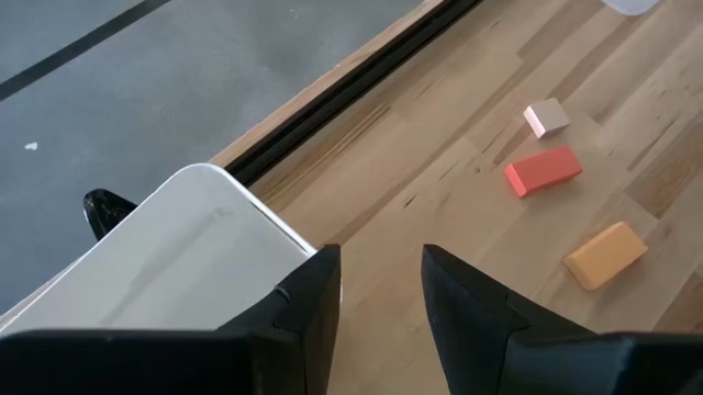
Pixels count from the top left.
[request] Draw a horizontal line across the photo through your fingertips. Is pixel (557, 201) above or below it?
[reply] Above
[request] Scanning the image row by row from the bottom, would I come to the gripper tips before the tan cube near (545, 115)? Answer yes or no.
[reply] Yes
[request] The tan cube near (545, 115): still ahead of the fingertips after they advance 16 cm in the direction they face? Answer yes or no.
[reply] Yes
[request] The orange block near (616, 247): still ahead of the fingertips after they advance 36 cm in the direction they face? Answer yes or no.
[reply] No
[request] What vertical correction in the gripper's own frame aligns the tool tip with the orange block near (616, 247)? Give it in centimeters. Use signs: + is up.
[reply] -8.2
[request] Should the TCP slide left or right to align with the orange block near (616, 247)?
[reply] right
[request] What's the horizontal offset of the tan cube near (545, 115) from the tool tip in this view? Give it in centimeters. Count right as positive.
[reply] 17.1
